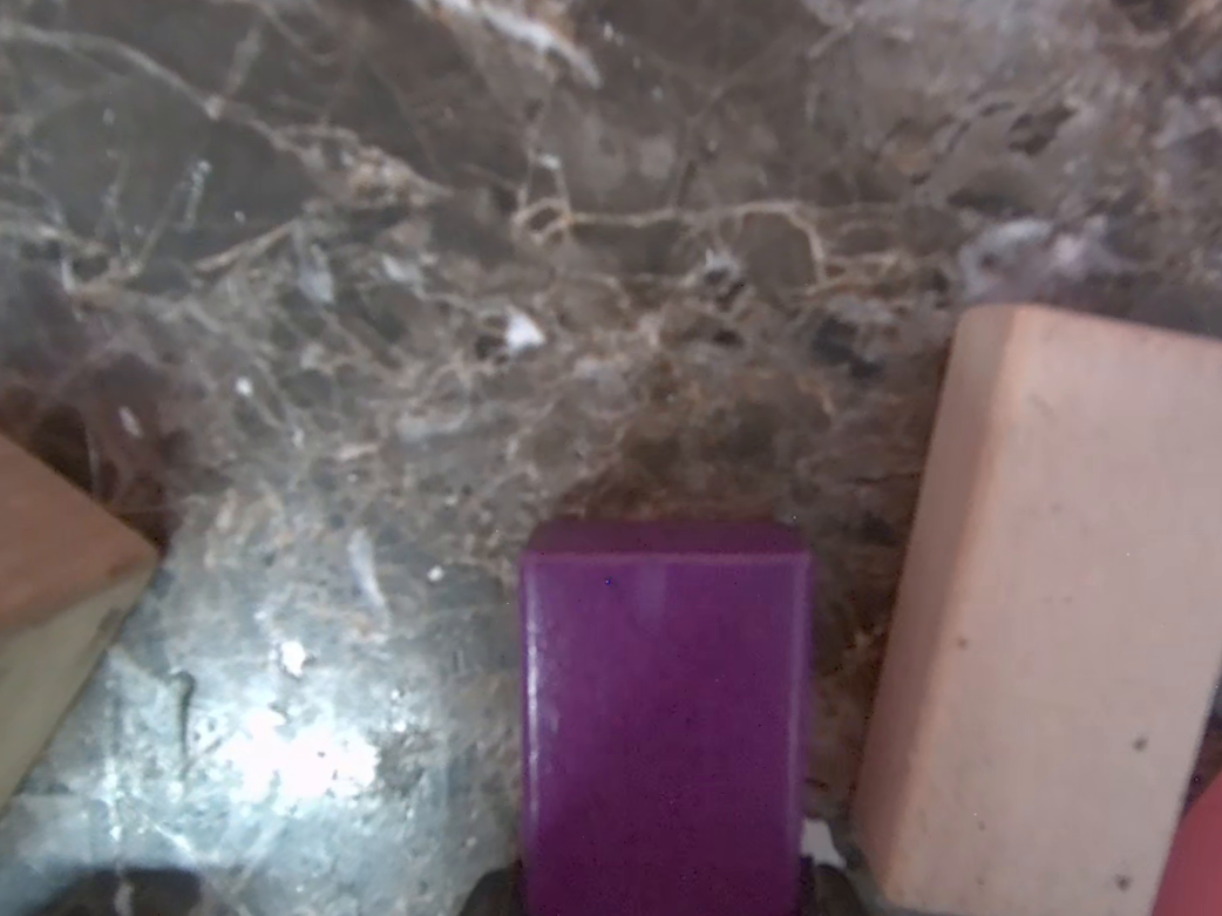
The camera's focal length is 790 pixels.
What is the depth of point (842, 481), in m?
0.091
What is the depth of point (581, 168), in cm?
8.5
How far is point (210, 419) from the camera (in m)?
0.088
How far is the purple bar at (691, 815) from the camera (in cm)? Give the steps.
Real size ≈ 2.8 cm
Endpoints: (523, 814), (801, 816)
Apparent size = √((801 − 523)² + (816 − 814)²) = 278 px
Distance from the camera = focal length × real size ÷ apparent size = 790 × 2.8 ÷ 278 = 8.0 cm
